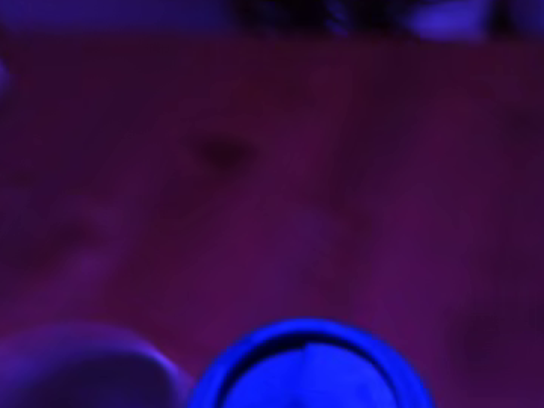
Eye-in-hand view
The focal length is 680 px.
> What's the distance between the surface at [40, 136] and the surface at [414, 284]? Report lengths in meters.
About 0.302 m.
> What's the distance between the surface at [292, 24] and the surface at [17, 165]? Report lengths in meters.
About 0.801 m.
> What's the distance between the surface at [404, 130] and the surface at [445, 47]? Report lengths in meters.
About 0.103 m.
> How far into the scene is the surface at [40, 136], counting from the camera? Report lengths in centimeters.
About 49.6 cm from the camera.
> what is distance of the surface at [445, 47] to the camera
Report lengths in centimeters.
Estimated at 49.5 cm.
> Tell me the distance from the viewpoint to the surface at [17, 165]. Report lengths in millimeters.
Close to 472 mm.
